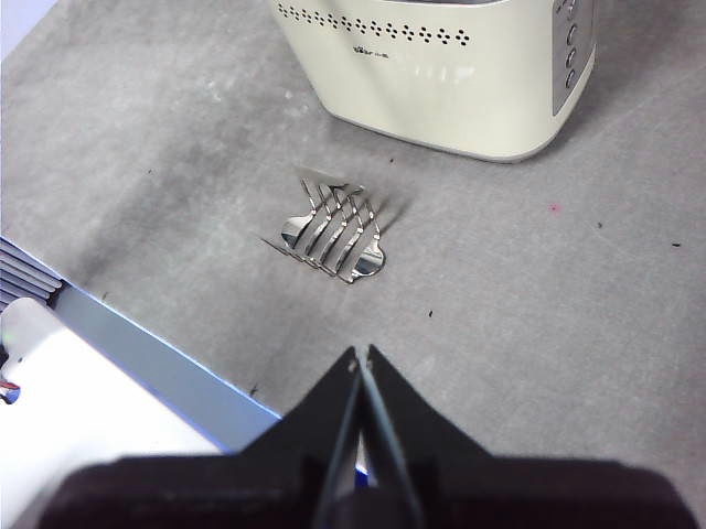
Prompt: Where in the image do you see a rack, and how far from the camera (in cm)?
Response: <331, 234>, 46.9 centimeters

